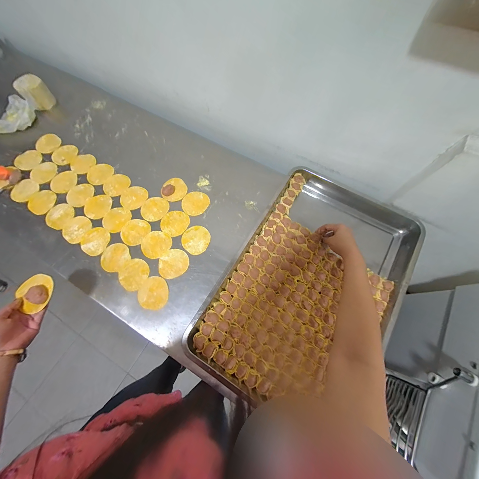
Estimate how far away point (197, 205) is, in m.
0.62
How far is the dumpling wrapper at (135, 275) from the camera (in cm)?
55.5
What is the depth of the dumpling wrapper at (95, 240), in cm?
58.8
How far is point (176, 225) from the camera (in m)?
0.60
